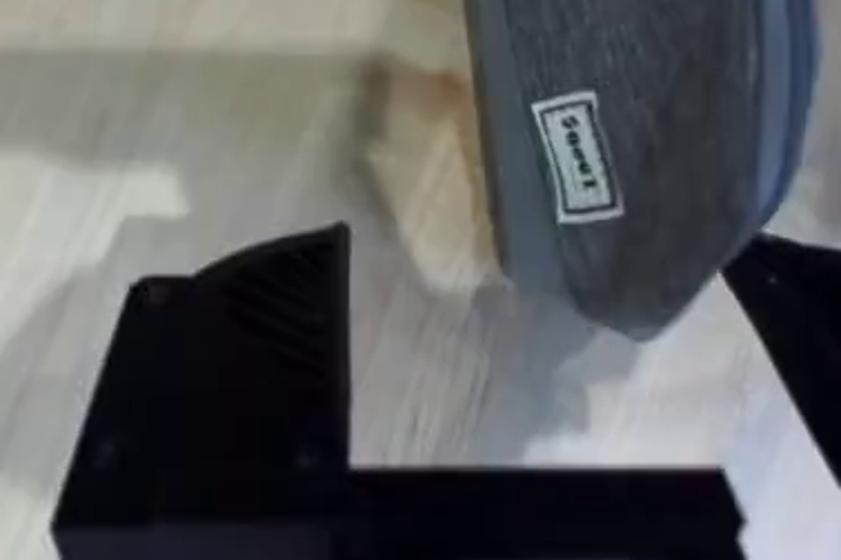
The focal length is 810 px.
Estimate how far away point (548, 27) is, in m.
0.240
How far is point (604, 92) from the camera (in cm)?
22.7
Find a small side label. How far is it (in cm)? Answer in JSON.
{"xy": [570, 130], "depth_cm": 23.9}
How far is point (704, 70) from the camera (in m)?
0.201
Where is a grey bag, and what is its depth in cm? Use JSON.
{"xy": [688, 32], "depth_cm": 20.2}
